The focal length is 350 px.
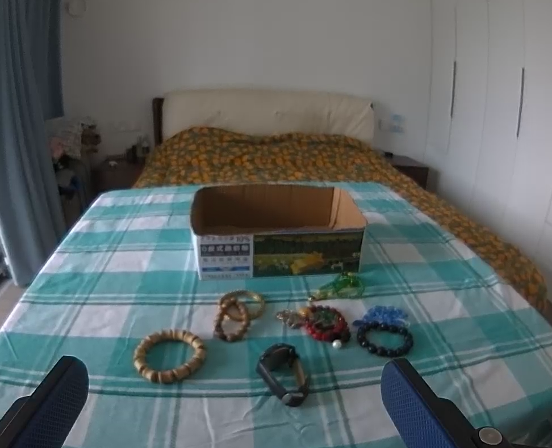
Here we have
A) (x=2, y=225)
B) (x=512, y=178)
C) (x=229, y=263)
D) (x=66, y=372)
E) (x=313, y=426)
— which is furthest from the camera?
(x=512, y=178)

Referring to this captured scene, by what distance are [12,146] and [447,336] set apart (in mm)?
2038

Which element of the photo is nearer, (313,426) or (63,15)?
(313,426)

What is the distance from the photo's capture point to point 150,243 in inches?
26.05

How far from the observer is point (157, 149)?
2364mm

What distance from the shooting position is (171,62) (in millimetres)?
2443

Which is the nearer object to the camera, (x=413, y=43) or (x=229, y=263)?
(x=229, y=263)

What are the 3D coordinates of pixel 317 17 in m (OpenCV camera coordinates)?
(0.383, -1.682, 2.496)

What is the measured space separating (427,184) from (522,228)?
117.5cm

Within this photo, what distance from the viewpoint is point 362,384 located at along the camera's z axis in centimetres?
36.2

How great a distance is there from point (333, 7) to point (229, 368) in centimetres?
292.7

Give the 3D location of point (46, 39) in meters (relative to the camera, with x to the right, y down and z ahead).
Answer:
(-1.638, -1.455, 1.954)

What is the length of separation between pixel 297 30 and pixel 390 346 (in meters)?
2.700

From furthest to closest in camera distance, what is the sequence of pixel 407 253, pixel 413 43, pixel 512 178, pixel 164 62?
pixel 413 43 → pixel 164 62 → pixel 512 178 → pixel 407 253

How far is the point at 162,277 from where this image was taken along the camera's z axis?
55.2 centimetres

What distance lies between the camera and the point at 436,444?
0.232 feet

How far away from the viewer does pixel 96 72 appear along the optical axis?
2.356 metres

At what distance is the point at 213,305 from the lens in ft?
1.609

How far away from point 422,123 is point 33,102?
3083mm

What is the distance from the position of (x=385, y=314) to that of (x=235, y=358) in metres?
0.225

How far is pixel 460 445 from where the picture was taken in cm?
6.4

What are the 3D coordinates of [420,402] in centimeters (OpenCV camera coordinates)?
(4.2, 4.8, 8.3)

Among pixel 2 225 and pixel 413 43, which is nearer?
pixel 2 225
